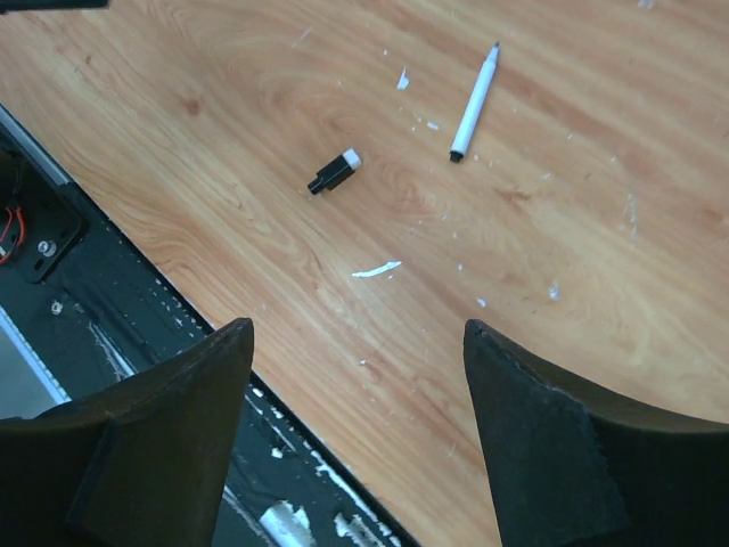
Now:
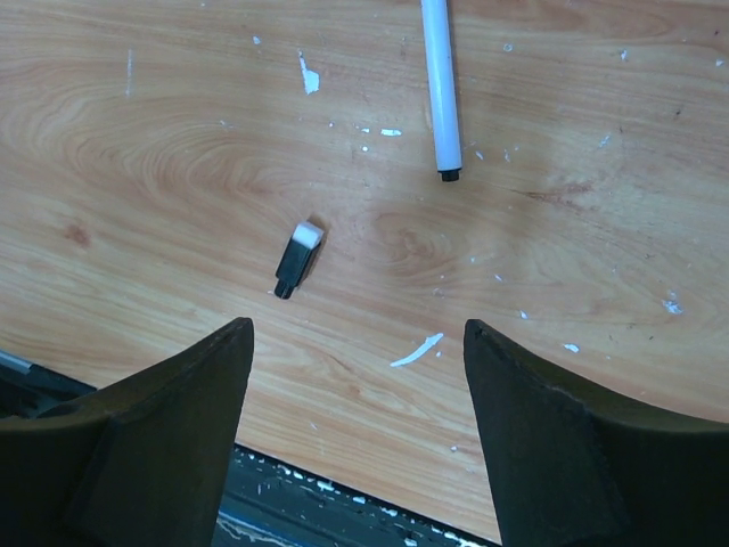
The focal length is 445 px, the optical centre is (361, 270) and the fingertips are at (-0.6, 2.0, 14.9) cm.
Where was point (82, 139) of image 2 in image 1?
[244, 56]
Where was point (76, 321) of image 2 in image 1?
[139, 162]
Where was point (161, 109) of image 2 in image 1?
[306, 61]
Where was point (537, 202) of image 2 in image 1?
[497, 196]
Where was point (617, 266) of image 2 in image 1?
[529, 253]
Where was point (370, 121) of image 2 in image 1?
[424, 116]
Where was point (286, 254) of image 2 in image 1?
[331, 163]
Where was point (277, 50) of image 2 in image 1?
[393, 61]
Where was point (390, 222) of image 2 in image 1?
[405, 176]
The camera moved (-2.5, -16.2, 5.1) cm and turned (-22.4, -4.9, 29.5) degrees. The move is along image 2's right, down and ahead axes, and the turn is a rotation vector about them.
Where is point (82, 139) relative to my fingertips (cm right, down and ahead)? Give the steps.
Match in image 1: (244, 56)
Lens distortion: small
Corrected for the turn = (244, 56) rotated by (22.4, 4.9, -29.5) degrees = (93, -88)
Shift in y = -88 - 139 = -227 px
Pixels from centre = -88 - 270 = -358 px
Depth = (focal length × move down - pixels from centre × move ahead) / shift = (445 × (-16.2) - (-358) × 5.1) / (-227) = (-7209 - (-1825.8)) / (-227) = -5383.2 / (-227) = 23.7 cm
Right of the camera ≈ -15.1 cm
Down from the camera ≈ -7.1 cm
From the fingertips = (right, down, depth) - fingertips = (-15.1, -7.1, 23.7) - (-0.6, 2.0, 14.9) = (-14.5, -9.1, 8.8) cm
Would closing now pinch that exact spot? no
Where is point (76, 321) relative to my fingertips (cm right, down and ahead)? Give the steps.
Match in image 1: (139, 162)
Lens distortion: small
Corrected for the turn = (139, 162) rotated by (22.4, 4.9, -29.5) degrees = (87, 103)
Shift in y = 103 - 321 = -218 px
Pixels from centre = 103 - 270 = -167 px
Depth = (focal length × move down - pixels from centre × move ahead) / shift = (445 × (-16.2) - (-167) × 5.1) / (-218) = (-7209 - (-851.7)) / (-218) = -6357.3 / (-218) = 29.2 cm
Right of the camera ≈ -18.9 cm
Down from the camera ≈ 3.4 cm
From the fingertips = (right, down, depth) - fingertips = (-18.9, 3.4, 29.2) - (-0.6, 2.0, 14.9) = (-18.3, 1.4, 14.3) cm
Would closing now pinch that exact spot? no
